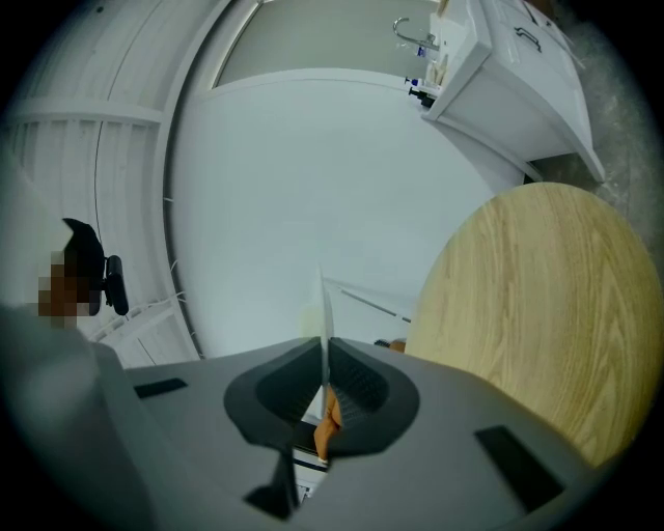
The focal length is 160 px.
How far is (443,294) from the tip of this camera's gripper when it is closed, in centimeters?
40.1

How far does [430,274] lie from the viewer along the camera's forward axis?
47.6 centimetres

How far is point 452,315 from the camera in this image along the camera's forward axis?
0.295 m

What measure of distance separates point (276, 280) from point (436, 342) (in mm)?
938

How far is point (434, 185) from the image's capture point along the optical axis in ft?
2.129

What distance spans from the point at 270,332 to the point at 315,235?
0.904m

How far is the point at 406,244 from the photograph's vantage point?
2.528ft

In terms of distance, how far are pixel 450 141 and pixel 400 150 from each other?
0.282 m

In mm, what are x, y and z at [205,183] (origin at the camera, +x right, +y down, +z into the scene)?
(-938, -605, 913)

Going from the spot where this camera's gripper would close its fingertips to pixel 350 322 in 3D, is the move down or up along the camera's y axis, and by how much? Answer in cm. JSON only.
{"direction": "down", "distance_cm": 33.2}

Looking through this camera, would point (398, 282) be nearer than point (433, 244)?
No

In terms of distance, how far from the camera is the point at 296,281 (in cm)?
98.2

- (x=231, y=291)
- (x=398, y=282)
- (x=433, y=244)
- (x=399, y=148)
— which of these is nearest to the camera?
(x=399, y=148)

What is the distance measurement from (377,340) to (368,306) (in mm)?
290

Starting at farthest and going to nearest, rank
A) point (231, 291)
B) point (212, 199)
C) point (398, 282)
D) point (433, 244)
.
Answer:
point (231, 291) > point (212, 199) > point (398, 282) > point (433, 244)

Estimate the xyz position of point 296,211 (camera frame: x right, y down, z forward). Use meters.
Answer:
(-0.195, -0.294, 0.841)

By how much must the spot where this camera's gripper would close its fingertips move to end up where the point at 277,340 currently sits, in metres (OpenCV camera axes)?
(-0.445, 0.599, 1.100)

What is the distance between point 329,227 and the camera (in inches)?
32.75

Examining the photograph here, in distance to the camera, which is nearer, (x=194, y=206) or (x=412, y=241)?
(x=412, y=241)

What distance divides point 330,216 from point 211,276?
3.803 feet

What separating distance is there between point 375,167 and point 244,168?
785 millimetres

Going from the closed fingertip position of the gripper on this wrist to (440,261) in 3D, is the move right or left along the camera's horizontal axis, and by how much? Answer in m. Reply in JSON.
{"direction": "right", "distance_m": 0.344}

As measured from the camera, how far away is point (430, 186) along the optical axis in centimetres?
65.6

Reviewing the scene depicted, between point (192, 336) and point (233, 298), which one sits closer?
point (233, 298)

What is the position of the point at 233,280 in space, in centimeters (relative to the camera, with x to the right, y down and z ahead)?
(-76.1, 13.3, 111.1)

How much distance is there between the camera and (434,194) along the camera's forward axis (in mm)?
663

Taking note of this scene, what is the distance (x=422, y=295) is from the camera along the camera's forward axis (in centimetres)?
48.4
